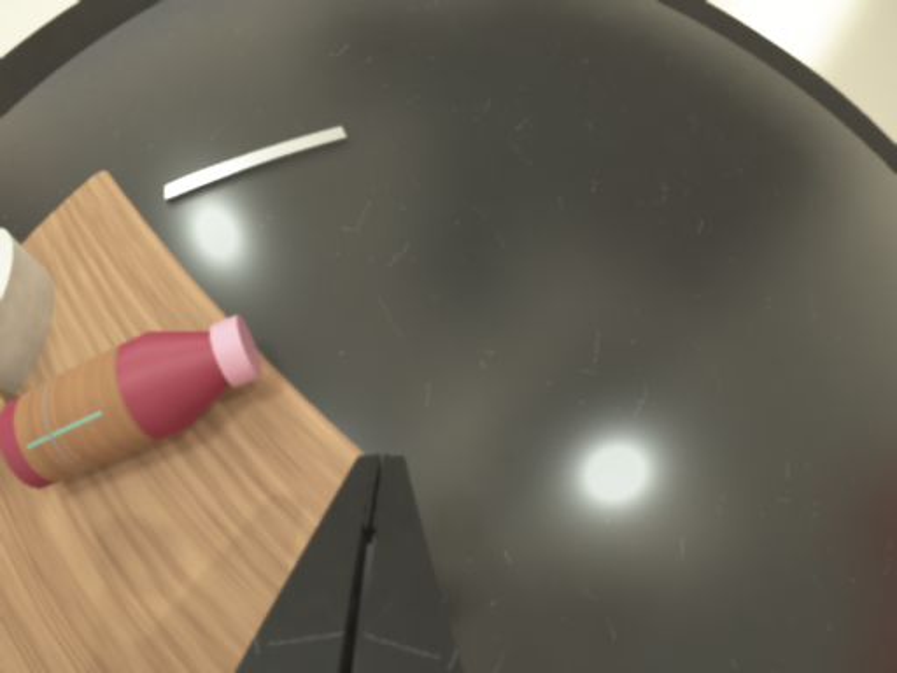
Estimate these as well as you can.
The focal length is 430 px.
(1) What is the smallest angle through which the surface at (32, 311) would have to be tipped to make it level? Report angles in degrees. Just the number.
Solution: 90
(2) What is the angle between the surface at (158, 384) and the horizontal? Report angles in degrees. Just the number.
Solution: 36
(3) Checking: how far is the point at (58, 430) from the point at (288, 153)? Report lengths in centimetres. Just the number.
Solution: 21.8
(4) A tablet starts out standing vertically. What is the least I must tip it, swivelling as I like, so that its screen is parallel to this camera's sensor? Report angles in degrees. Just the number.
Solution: 65
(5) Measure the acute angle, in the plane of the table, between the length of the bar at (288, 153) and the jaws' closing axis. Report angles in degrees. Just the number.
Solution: 23
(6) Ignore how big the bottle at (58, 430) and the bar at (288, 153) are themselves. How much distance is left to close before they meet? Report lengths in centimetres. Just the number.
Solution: 12.1
